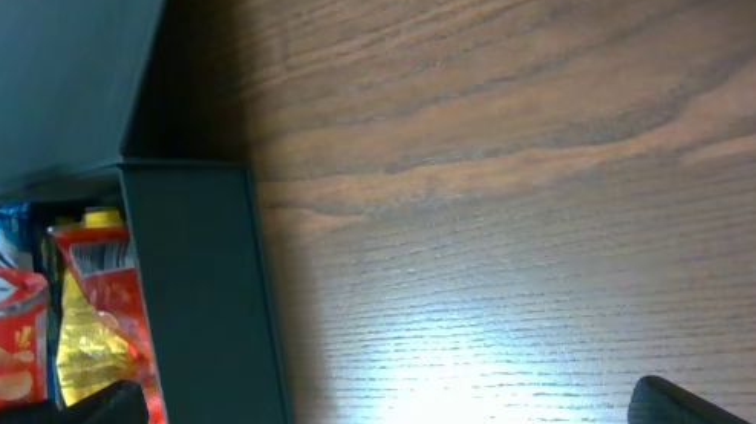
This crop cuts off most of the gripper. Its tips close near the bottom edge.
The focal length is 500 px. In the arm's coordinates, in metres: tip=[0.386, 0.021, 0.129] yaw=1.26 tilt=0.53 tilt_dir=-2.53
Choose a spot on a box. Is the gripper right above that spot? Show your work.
Box: at (46, 140)
Spot straight below the gripper: (516, 281)
Gap right in the picture ≈ -0.211 m
Gap up in the picture ≈ 0.062 m
Picture right, in the arm's axes = (cos(yaw), sin(yaw)) = (cos(1.26), sin(1.26)) = (0.306, 0.952)
Picture up, in the arm's axes = (-sin(yaw), cos(yaw)) = (-0.952, 0.306)
Move = gap right × picture right + gap up × picture up = -0.211 × (0.306, 0.952) + 0.062 × (-0.952, 0.306) = (-0.124, -0.182) m
New position = tip + move = (0.386, 0.021) + (-0.124, -0.182) = (0.262, -0.161) m
Length of the move = √((-0.124)² + (-0.182)²) = 0.220 m
Lined up (within 0.02 m)? 0.220 ≥ 0.02, so no
